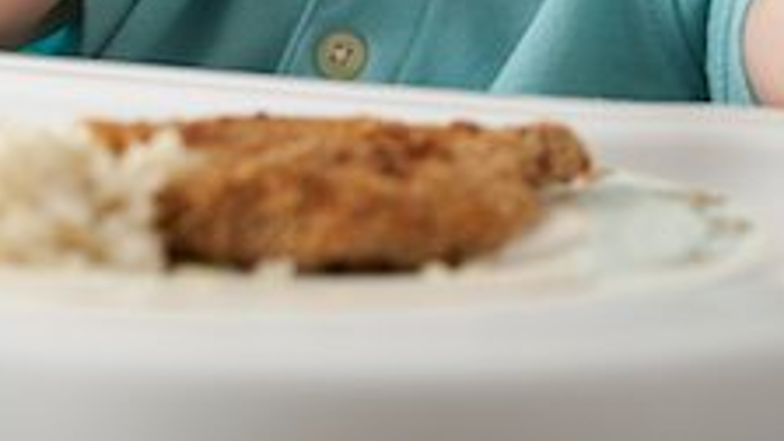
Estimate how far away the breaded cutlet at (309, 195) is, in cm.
67.7
